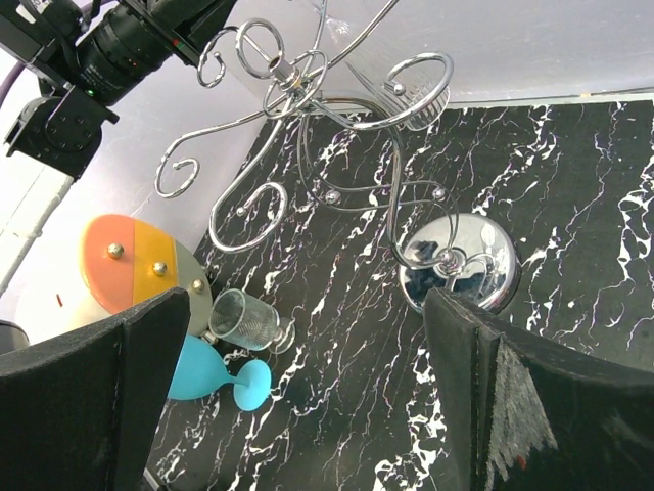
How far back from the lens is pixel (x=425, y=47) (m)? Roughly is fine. Roughly 0.57 m.
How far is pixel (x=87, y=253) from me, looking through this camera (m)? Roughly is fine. Its depth is about 0.55 m.
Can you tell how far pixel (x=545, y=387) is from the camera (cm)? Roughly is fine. That's 7 cm.
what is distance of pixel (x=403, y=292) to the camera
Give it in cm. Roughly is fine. Somewhere near 50 cm.
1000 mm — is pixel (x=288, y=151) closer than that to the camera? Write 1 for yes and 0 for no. 1
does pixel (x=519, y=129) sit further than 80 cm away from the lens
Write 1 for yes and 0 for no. 0
